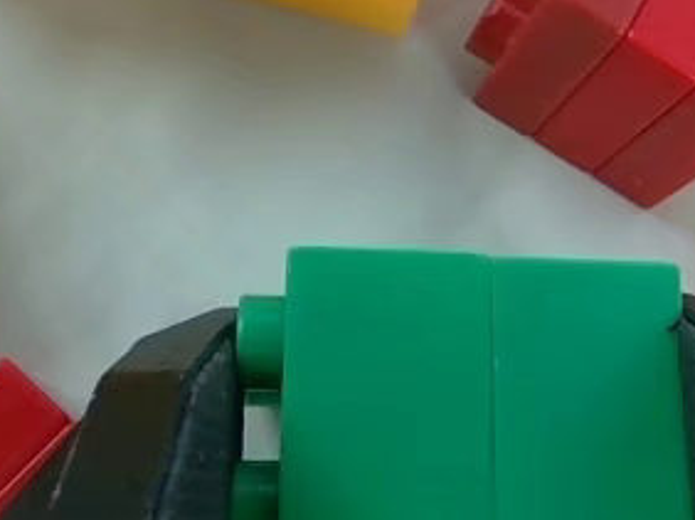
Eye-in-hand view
Q1. What's the range from the camera to the spot at pixel (6,6)? Give it in cm. Format: JSON
A1. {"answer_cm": 12.5}

Q2. Which has the larger depth value, the spot at pixel (577,102) or the spot at pixel (402,370)? Format: JSON
A2. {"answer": "spot at pixel (577,102)"}

Q3. Camera-to-spot at pixel (575,459) range? Give it in cm. Format: JSON
A3. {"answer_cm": 9.1}

